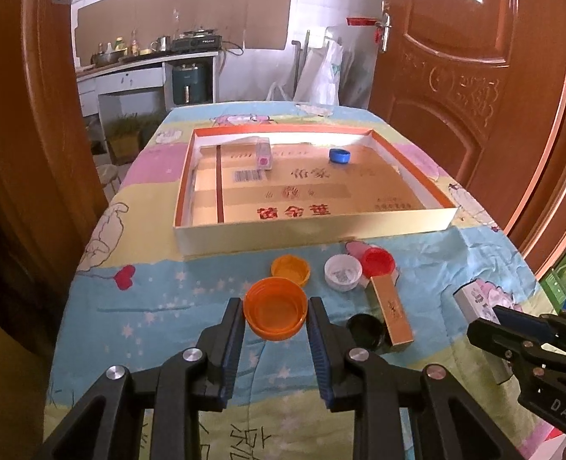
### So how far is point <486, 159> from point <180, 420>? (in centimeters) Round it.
Close to 77 cm.

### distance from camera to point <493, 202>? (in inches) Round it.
Close to 20 in.

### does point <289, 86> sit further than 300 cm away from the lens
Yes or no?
No

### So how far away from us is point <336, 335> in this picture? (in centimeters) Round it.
Estimated at 9 cm.

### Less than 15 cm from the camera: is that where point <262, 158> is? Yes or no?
No

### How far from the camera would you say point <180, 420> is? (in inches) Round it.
Roughly 2 in from the viewpoint.

